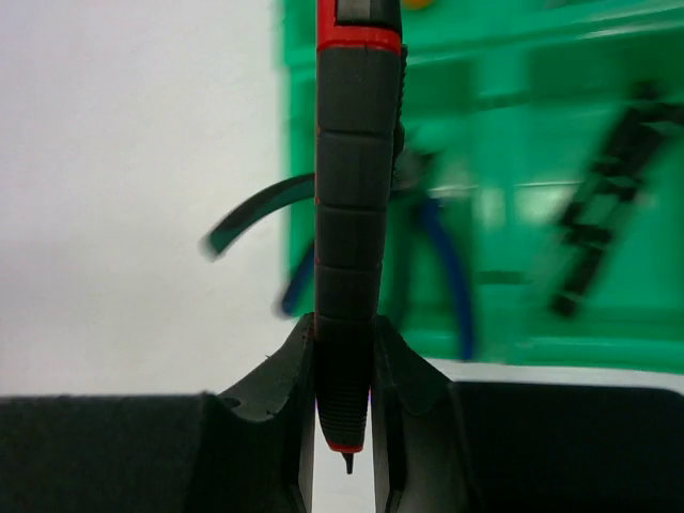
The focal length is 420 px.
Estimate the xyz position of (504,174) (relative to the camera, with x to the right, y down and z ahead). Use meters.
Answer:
(0.079, -0.042, 0.209)

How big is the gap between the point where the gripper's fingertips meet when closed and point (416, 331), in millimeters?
123

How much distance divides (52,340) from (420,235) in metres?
0.369

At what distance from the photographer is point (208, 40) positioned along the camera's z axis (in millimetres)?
351

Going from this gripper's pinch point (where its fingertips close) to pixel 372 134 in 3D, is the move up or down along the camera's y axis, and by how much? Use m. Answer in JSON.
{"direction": "up", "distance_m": 0.048}

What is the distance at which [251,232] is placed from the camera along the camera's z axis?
34.0cm

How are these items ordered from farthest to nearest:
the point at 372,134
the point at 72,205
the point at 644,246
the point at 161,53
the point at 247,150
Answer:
1. the point at 72,205
2. the point at 161,53
3. the point at 247,150
4. the point at 644,246
5. the point at 372,134

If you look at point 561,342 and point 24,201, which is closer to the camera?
point 561,342

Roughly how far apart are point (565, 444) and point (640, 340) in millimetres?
238

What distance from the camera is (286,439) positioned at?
0.269ft

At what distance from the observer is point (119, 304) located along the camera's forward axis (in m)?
0.381

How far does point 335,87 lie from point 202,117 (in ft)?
1.018

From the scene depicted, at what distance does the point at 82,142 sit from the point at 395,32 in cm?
41.1

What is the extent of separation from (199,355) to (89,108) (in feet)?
0.832

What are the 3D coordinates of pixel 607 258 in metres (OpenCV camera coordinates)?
(0.164, -0.001, 0.262)

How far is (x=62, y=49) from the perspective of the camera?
39.8 cm

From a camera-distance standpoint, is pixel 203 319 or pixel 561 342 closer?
pixel 561 342

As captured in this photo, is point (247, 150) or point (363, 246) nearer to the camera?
point (363, 246)

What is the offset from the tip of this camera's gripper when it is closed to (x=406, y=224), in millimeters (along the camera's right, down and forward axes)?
(38, -44, 108)

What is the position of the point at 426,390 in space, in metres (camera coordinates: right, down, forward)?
(0.015, 0.025, 0.081)

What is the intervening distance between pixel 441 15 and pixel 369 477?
0.335 meters

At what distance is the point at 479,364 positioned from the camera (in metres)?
0.288

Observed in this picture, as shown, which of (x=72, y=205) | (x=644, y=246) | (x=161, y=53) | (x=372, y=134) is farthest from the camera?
(x=72, y=205)

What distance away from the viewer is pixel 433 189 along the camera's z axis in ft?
0.965

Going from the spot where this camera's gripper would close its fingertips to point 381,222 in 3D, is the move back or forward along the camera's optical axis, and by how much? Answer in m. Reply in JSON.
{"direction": "back", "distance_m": 0.055}

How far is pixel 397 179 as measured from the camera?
0.253 m

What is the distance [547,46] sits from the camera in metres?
0.203
